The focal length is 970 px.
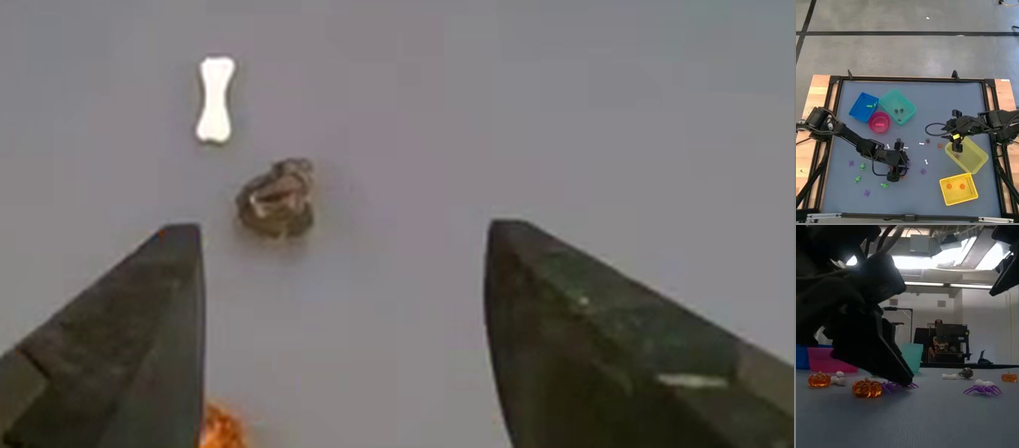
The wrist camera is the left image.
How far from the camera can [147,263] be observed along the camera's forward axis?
0.092 meters

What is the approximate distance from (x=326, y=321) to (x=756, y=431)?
198 mm

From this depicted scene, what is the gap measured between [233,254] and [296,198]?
23 millimetres

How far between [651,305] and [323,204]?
0.613 ft

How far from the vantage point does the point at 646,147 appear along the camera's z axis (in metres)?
0.291

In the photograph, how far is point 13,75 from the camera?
262mm

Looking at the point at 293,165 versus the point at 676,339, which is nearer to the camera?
the point at 676,339

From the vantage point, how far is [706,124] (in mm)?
296

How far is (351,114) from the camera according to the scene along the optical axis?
277mm

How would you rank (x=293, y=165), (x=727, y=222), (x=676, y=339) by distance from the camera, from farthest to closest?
(x=727, y=222)
(x=293, y=165)
(x=676, y=339)

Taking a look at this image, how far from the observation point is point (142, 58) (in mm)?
270

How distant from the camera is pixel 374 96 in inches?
11.02

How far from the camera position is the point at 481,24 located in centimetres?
29.2

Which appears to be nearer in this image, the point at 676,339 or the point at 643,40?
the point at 676,339

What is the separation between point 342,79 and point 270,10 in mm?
30

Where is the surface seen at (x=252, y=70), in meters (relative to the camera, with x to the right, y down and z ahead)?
(-0.042, -0.045, 0.275)

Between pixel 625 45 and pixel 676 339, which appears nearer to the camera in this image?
pixel 676 339

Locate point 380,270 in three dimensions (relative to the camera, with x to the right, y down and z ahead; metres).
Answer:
(-0.005, 0.012, 0.267)

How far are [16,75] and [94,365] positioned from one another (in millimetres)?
215

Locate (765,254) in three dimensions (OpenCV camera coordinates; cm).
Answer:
(10.0, 0.8, 28.8)

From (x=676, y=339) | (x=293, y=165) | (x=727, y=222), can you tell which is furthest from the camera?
(x=727, y=222)

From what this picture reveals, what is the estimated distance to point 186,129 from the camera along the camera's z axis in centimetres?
26.7
